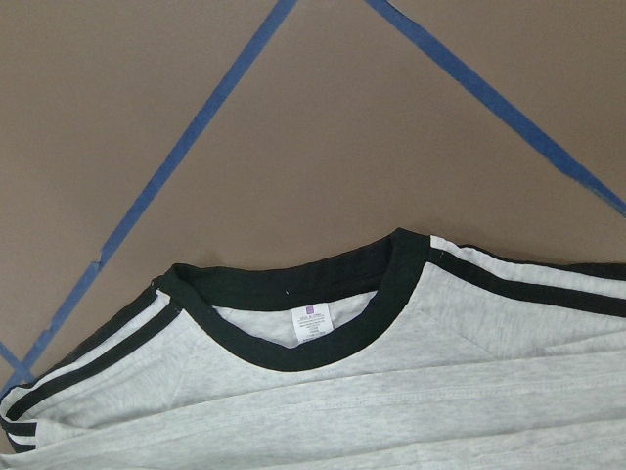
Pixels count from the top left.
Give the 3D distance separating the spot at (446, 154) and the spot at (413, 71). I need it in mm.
53

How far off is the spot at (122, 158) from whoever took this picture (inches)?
12.7

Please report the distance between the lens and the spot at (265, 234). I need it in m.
0.306

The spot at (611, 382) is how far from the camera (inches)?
10.5

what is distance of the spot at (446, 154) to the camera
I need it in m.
0.272

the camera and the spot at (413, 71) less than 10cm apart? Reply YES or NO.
NO

